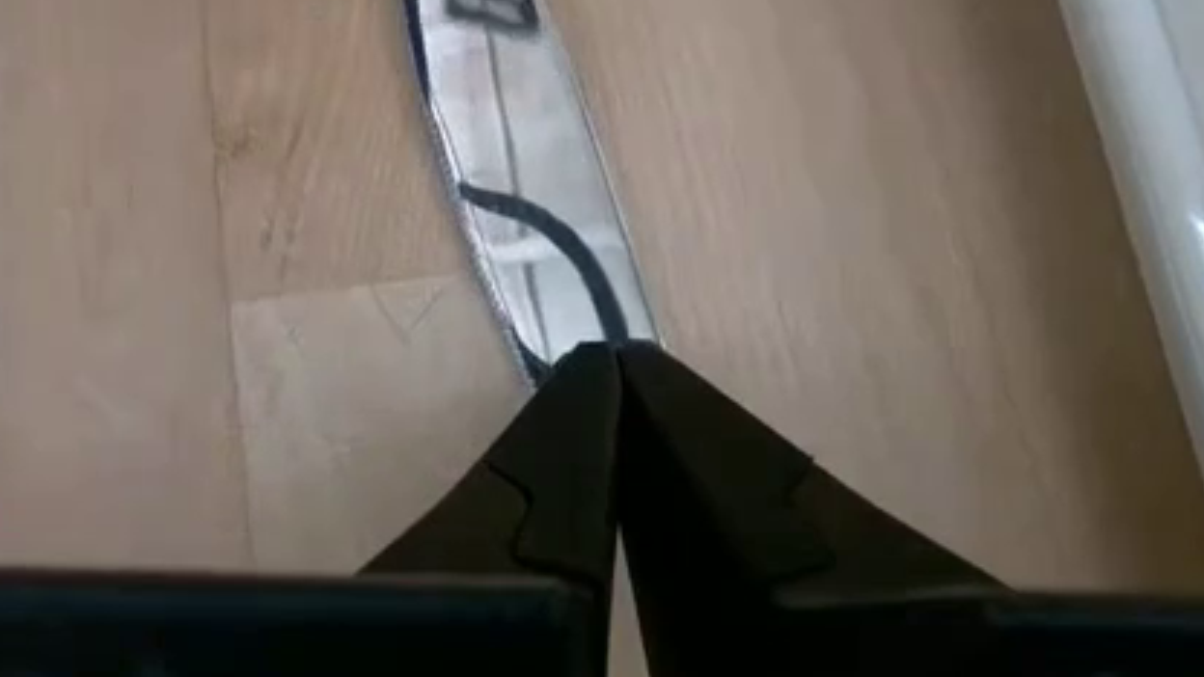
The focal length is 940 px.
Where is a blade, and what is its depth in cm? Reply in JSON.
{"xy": [510, 131], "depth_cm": 9.8}
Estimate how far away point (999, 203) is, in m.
0.102
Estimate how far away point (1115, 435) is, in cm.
9.8
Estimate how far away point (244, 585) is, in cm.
3.6
